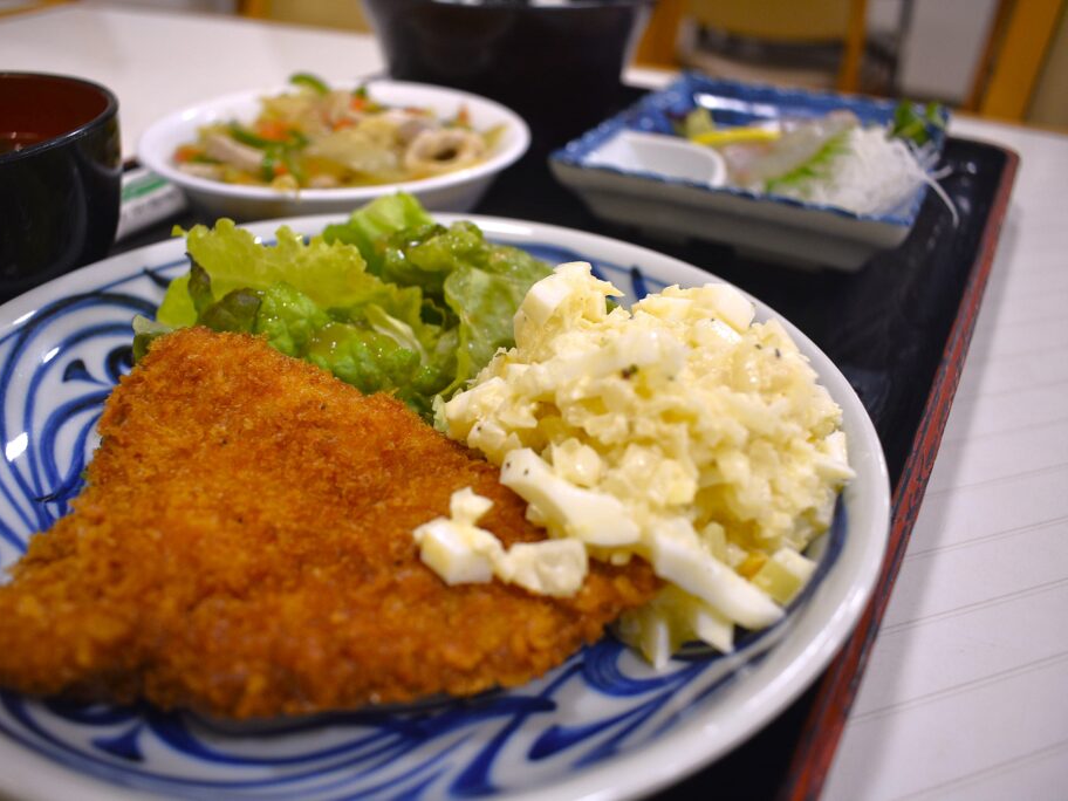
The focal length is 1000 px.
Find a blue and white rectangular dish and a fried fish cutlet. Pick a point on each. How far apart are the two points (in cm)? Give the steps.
Blue and white rectangular dish: at (714, 199), depth ≈ 36.4 cm
Fried fish cutlet: at (271, 554), depth ≈ 22.4 cm
Gap in the image plane ≈ 17.2 cm
Depth gap = 36.4 - 22.4 = 14.0 cm
Straight-line distance = sqrt(gap in the image plane^2 + depth gap^2) = sqrt(17.2^2 + 14.0^2) = 22.2 cm
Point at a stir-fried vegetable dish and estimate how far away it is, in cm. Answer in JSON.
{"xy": [334, 142], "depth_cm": 41.5}
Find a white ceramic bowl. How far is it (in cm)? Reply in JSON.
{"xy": [350, 196], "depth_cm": 35.4}
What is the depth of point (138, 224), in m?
0.372
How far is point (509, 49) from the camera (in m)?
0.447
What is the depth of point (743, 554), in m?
0.235
